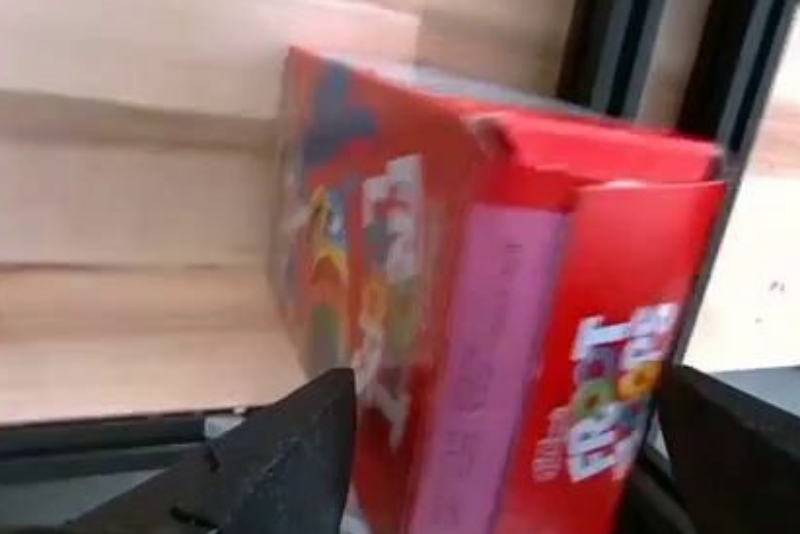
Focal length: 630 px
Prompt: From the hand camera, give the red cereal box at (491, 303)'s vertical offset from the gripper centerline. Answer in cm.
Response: 2.5 cm up relative to the gripper axis.

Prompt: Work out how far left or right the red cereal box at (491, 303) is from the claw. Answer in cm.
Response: About 0.6 cm to the left.

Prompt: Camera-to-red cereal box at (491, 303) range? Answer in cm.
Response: About 8.0 cm from the camera.

